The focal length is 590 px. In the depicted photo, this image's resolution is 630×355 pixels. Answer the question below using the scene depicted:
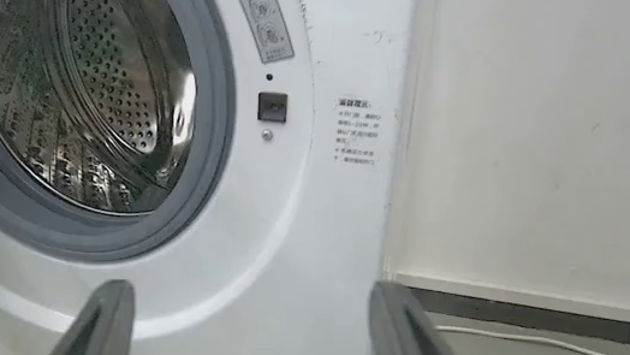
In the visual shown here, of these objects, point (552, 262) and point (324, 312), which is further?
point (552, 262)

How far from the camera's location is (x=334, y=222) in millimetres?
456

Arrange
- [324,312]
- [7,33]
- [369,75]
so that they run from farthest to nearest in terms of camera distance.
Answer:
[7,33]
[324,312]
[369,75]

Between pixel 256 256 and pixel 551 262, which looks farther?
pixel 551 262

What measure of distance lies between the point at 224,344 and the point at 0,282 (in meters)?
0.26

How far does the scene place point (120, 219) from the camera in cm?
54.6

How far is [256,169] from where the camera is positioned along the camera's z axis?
478 millimetres

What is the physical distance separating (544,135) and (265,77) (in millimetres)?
607

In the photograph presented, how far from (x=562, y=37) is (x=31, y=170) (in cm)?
72.0

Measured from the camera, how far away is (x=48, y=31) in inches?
27.53

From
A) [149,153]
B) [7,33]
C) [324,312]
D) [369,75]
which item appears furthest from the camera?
[149,153]

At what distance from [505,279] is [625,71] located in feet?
1.16

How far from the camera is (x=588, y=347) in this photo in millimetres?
991

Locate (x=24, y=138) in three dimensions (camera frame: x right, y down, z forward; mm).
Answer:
(-336, -48, 659)

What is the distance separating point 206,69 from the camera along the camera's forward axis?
45.7 cm

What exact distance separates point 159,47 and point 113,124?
13.1 centimetres

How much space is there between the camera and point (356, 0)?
405 mm

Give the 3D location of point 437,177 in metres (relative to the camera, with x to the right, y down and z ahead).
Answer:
(0.192, 0.002, 0.986)

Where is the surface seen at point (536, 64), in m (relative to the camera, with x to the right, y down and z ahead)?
(0.307, -0.155, 0.904)

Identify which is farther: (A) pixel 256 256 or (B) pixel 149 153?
(B) pixel 149 153

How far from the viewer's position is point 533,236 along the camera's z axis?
0.98 meters

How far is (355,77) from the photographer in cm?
42.0

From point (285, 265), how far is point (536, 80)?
58.5 cm
